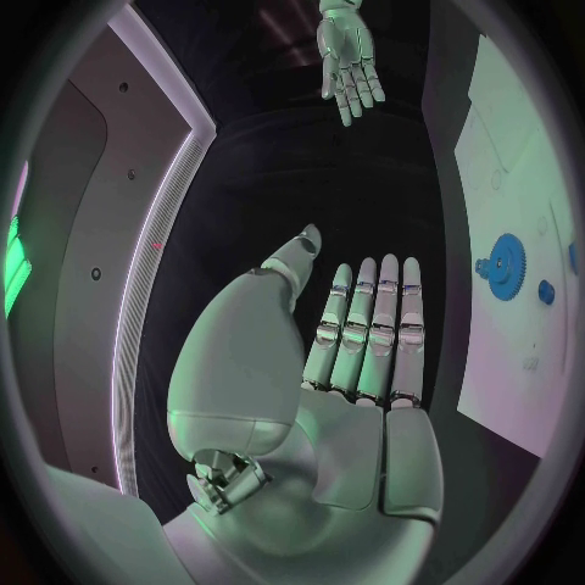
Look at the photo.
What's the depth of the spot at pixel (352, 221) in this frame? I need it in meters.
The camera is 0.634 m from the spot at pixel (352, 221).
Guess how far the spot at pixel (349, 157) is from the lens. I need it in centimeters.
About 69.0 cm.
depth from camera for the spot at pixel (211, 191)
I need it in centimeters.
I'd say 92.8 cm.
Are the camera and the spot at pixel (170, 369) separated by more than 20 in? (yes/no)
yes
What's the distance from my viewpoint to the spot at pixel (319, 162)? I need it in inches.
28.8 in, roughly.
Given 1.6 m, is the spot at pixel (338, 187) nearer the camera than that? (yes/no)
yes
